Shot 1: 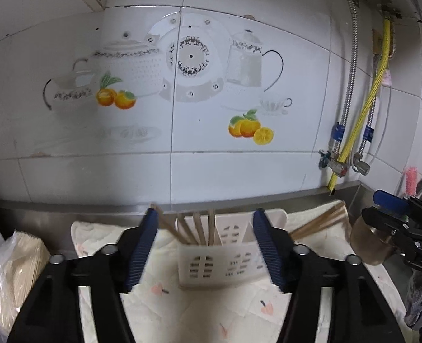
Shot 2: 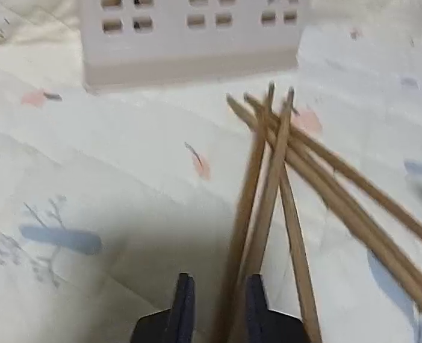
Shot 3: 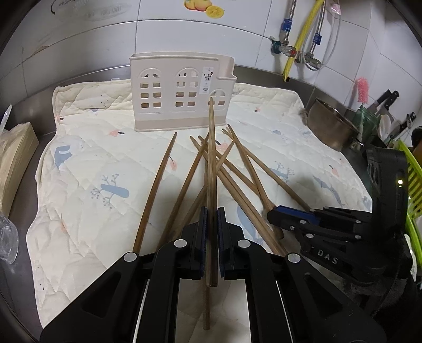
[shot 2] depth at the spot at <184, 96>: 28 centimetres
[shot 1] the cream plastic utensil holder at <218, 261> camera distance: 28 centimetres
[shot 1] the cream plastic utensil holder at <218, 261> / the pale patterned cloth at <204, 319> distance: 12 centimetres
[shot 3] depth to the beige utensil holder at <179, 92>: 25 centimetres
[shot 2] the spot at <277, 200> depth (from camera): 21 centimetres
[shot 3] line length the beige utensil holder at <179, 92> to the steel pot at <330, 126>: 39 centimetres
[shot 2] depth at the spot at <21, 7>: 27 centimetres
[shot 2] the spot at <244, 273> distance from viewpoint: 18 centimetres
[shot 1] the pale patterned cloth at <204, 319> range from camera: 26 centimetres
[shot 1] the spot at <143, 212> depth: 34 centimetres
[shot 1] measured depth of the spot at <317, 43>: 29 centimetres
